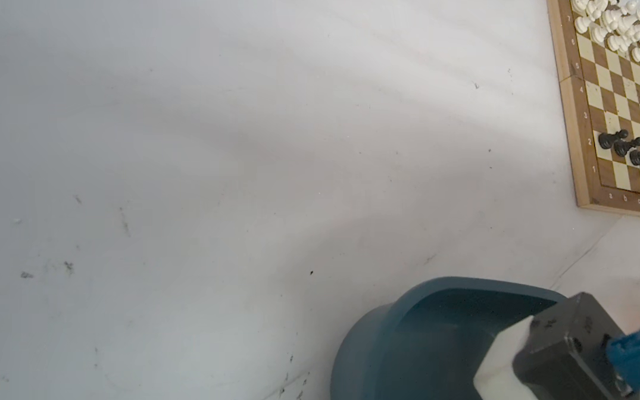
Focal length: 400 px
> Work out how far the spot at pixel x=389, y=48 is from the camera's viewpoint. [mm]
about 286 mm
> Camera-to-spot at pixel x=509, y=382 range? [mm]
about 125 mm
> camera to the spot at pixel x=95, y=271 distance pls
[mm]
about 197 mm
